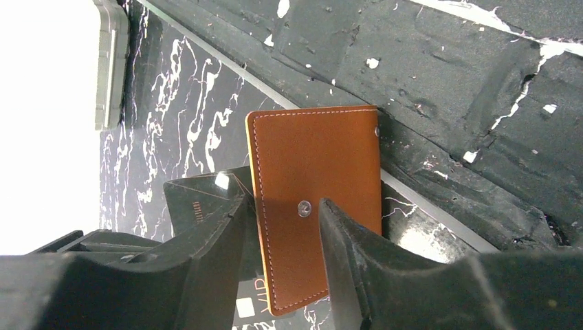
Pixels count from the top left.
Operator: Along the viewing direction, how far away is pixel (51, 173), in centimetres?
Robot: 68.0cm.
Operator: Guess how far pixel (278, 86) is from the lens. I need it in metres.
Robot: 0.244m.
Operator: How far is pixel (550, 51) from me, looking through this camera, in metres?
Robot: 0.125m.
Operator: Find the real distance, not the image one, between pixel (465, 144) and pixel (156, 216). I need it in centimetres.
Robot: 44.1cm.
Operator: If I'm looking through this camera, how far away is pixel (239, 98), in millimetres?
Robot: 275mm.
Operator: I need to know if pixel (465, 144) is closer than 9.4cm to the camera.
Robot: No.
